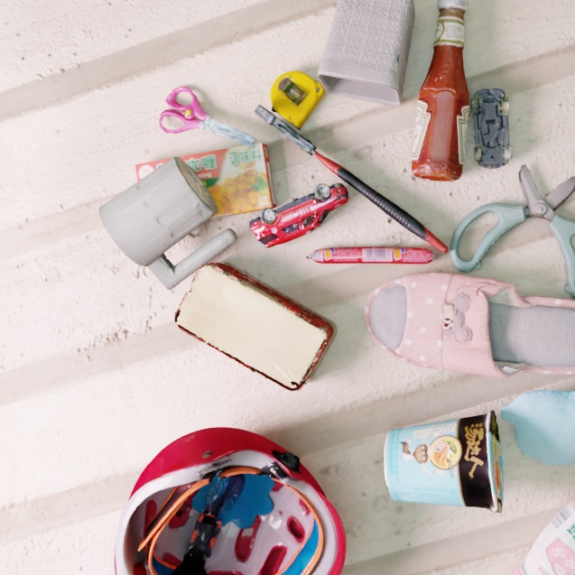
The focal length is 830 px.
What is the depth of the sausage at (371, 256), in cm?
96.0
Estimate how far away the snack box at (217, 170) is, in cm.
97.5
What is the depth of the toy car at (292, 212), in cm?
95.3
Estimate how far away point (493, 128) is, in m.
0.922
